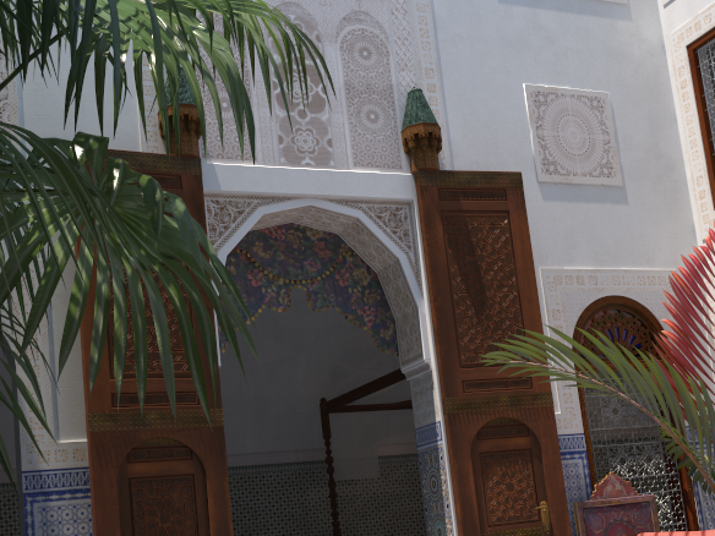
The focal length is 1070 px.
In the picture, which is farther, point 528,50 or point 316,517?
point 316,517

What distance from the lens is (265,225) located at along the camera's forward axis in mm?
5223

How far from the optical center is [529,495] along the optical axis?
5.01 metres

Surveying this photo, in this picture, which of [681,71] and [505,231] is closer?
[505,231]

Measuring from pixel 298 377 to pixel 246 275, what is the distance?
8.96 feet

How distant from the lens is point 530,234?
18.2 ft

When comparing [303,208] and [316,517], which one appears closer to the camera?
[303,208]

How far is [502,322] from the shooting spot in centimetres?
522

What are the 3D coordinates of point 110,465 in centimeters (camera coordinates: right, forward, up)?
(-99, 427, -79)

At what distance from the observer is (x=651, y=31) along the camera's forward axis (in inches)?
248

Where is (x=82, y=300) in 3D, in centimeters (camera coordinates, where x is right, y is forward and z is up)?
(-96, 380, -12)

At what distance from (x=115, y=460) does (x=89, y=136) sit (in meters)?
1.62

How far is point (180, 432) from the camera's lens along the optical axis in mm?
4442

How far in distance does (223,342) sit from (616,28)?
9.65 feet

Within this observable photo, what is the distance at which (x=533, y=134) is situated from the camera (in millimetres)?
5738

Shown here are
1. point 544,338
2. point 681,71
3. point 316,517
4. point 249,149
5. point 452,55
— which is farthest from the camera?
point 316,517

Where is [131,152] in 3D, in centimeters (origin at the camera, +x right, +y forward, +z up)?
(-97, 470, 49)

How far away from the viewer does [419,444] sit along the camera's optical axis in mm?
5220

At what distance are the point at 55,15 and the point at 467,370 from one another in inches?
122

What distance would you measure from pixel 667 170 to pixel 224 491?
318 cm

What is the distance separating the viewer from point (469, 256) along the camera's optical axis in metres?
5.26

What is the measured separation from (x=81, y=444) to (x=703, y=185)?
3.65 metres

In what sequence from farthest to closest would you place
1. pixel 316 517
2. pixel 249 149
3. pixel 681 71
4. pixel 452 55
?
pixel 316 517 → pixel 681 71 → pixel 452 55 → pixel 249 149
